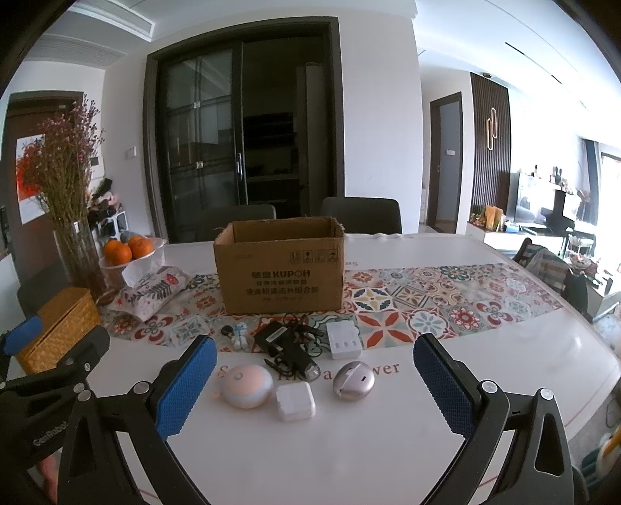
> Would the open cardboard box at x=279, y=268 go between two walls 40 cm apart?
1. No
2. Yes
2. Yes
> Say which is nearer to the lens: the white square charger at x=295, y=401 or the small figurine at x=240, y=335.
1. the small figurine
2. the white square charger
2. the white square charger
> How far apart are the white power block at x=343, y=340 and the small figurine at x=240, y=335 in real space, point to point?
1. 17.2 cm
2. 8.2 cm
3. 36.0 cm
1. 17.2 cm
